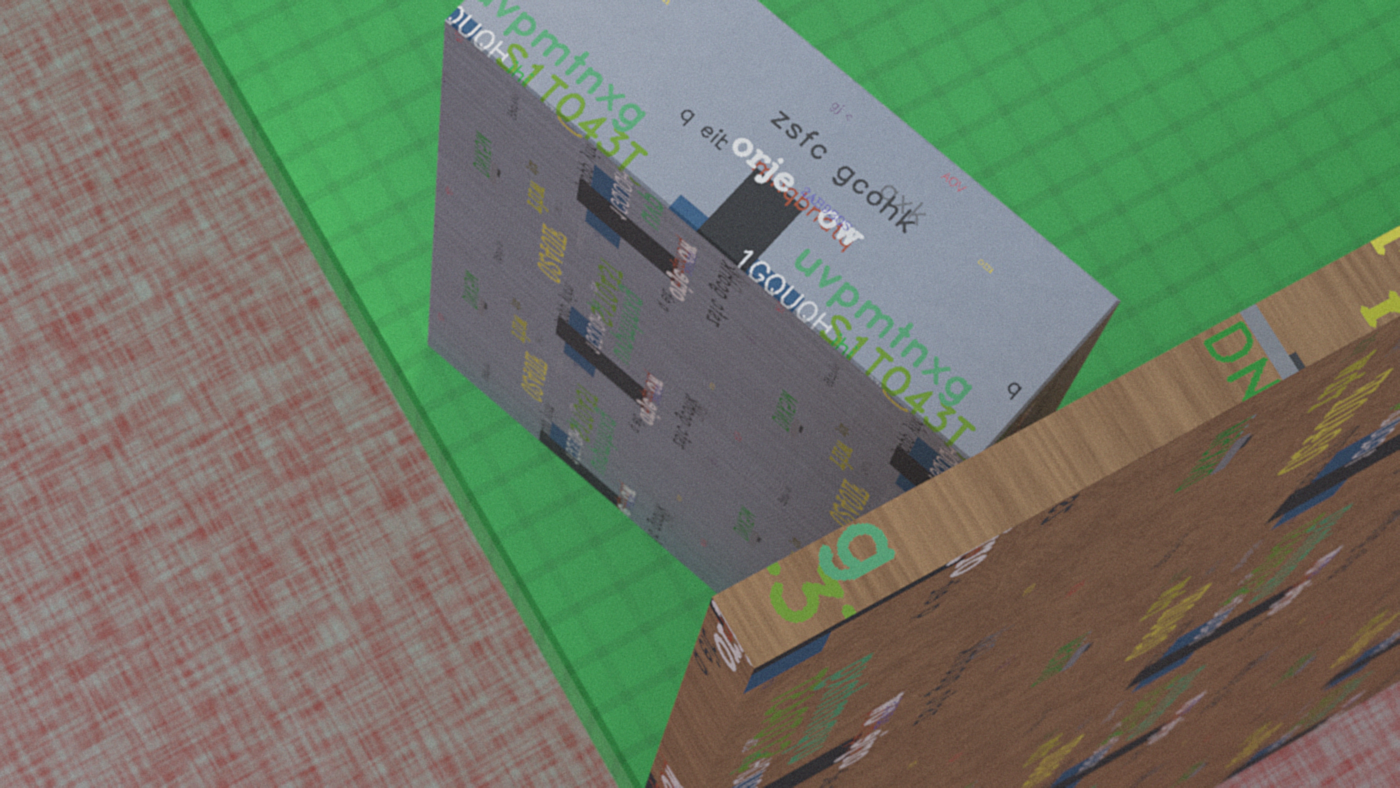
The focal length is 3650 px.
Need depth of the box @ 728,273 from the camera. Report lengths in m. -> It's 0.938 m away.
What is the depth value of pixel 340,322? Report lengths in m. -> Estimated at 2.055 m.
If you measured straight from pixel 678,60 to pixel 533,334 with a ruler, what would you get? Report lengths in m. -> About 0.173 m, straight-line.
What's the depth of pixel 533,334 in this frame? Report lengths in m. -> Pixel 533,334 sits about 1.098 m away.
Quick check: how far is pixel 524,371 from the box @ 728,273? Report lengths in m. -> Looks like 0.207 m.
Estimate depth: pixel 925,74. Report lengths in m. -> Around 1.235 m.
